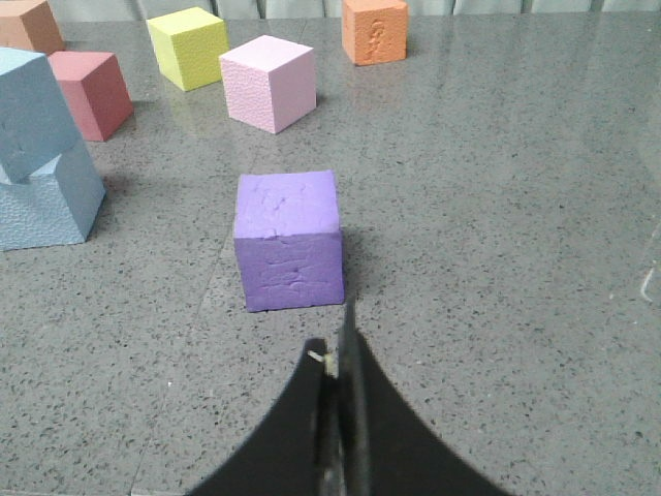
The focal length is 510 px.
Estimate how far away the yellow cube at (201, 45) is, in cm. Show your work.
Physical size ≈ 8.2 cm
Edges: (157, 58), (228, 38)
Size in the image = √((228 - 157)² + (58 - 38)²) = 74 px
Depth = focal length · physical size / size in the image = 510 · 8.2 / 74 = 56.5 cm
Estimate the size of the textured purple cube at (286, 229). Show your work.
Physical size ≈ 8.0 cm
Edges: (284, 174), (291, 307)
Size in the image = √((291 - 284)² + (307 - 174)²) = 133 px
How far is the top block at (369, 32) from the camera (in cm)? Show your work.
Physical size ≈ 7.4 cm
Edges: (342, 32), (406, 32)
Size in the image = 406 - 342 = 64 px
Depth = focal length · physical size / size in the image = 510 · 7.4 / 64 = 59.0 cm
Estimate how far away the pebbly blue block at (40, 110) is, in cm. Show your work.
Physical size ≈ 7.0 cm
Edges: (40, 54), (40, 167)
Size in the image = 167 - 54 = 113 px
Depth = focal length · physical size / size in the image = 510 · 7.0 / 113 = 31.6 cm
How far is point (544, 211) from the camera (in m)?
0.364
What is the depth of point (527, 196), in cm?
37.9
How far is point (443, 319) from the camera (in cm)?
29.5
